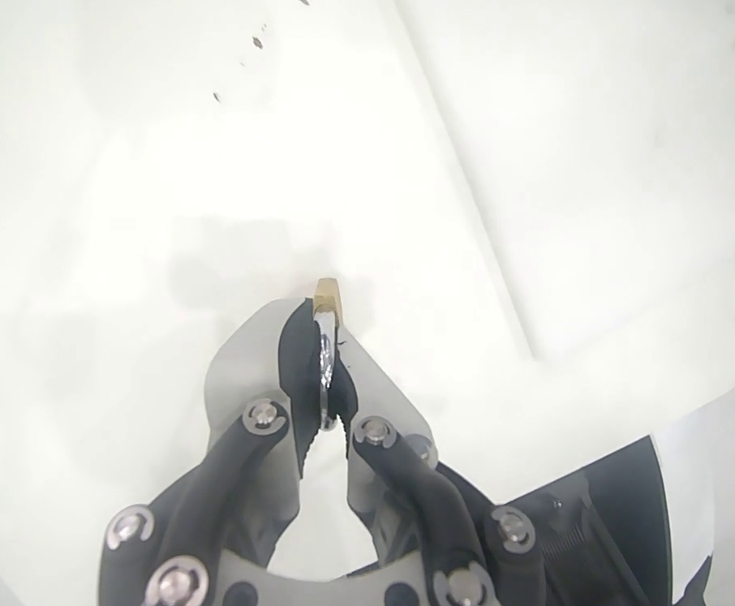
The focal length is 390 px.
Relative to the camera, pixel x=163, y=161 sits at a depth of 142 mm.
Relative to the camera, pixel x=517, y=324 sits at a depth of 192 mm.
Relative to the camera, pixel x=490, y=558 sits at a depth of 70 mm.
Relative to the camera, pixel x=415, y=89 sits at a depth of 161 mm.
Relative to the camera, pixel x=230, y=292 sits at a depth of 156 mm.
